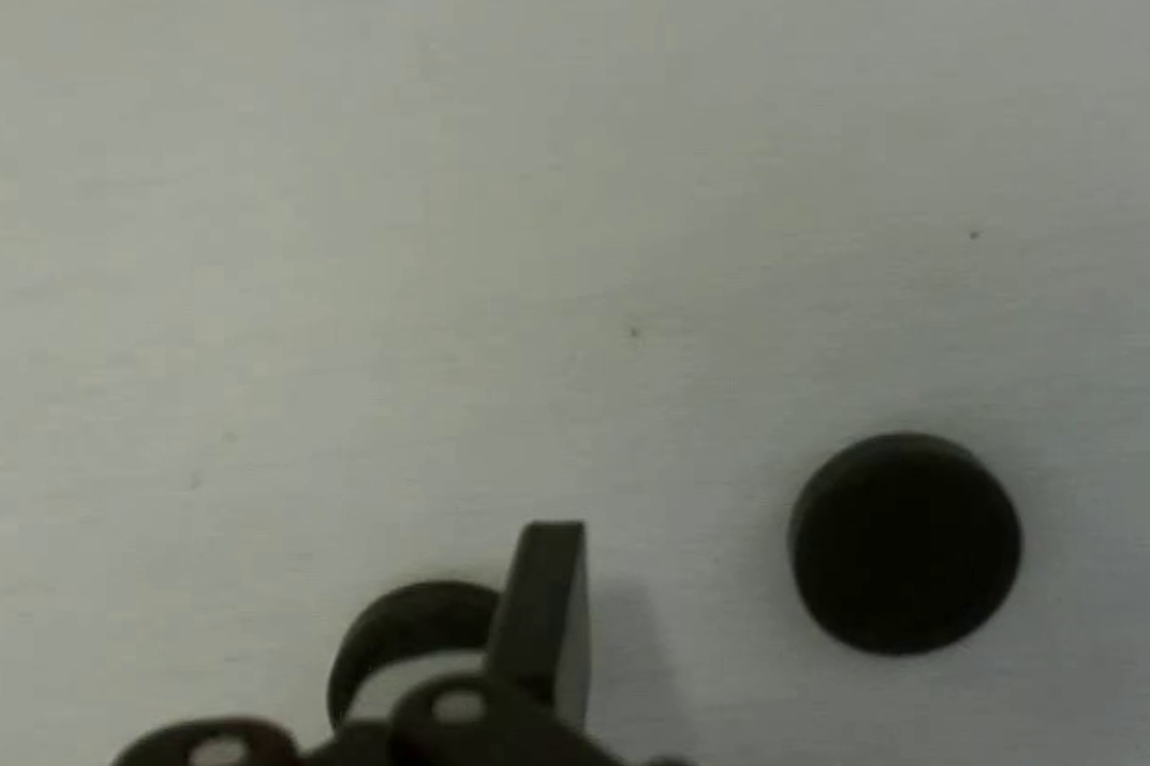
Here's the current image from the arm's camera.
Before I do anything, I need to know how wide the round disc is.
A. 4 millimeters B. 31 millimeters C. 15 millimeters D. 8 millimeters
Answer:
B
